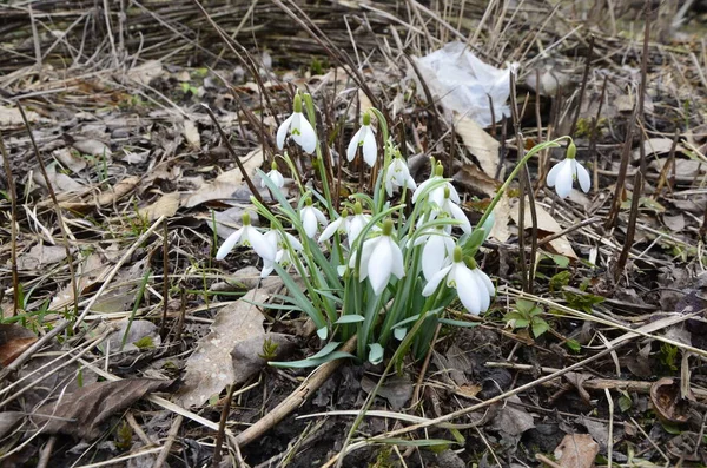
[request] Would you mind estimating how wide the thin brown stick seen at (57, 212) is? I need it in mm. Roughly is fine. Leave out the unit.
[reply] 2
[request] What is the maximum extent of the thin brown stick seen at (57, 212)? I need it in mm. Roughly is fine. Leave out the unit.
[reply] 92
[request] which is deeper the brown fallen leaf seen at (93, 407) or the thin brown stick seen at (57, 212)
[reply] thin brown stick
